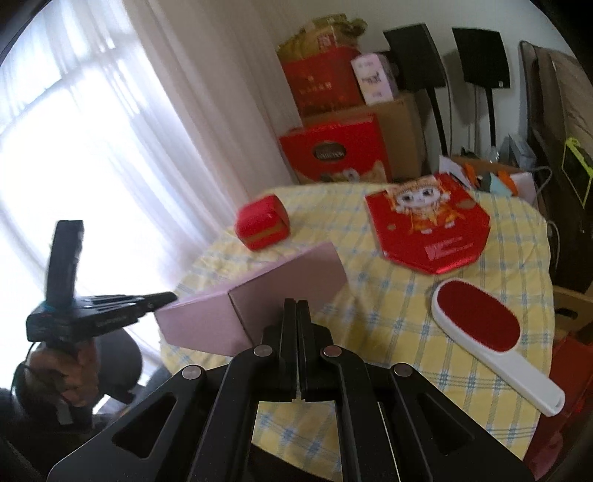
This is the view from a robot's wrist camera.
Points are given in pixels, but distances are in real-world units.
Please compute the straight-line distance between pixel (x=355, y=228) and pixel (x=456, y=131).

86.8 cm

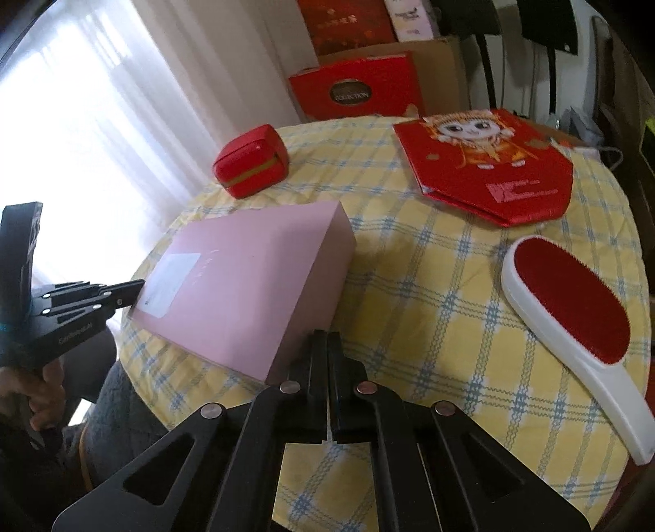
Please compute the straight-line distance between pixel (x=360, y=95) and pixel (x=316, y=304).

58.1 cm

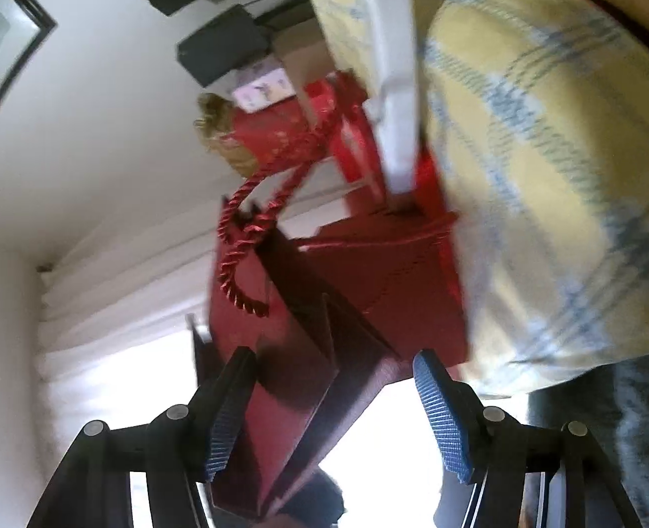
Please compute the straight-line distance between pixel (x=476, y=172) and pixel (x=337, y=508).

25.4 cm

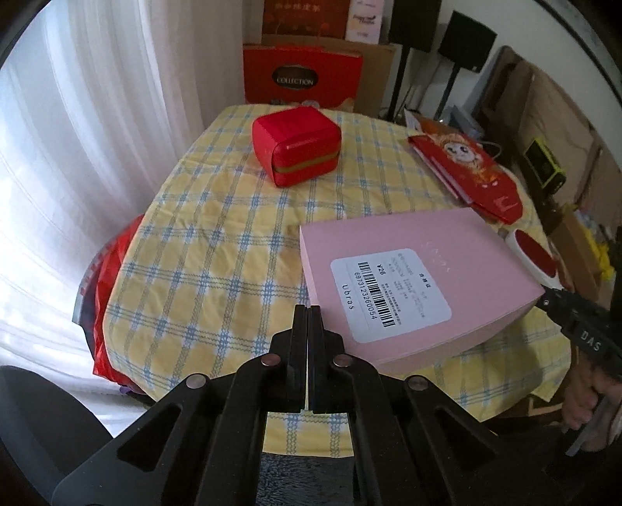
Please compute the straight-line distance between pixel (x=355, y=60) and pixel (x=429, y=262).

55.1 cm

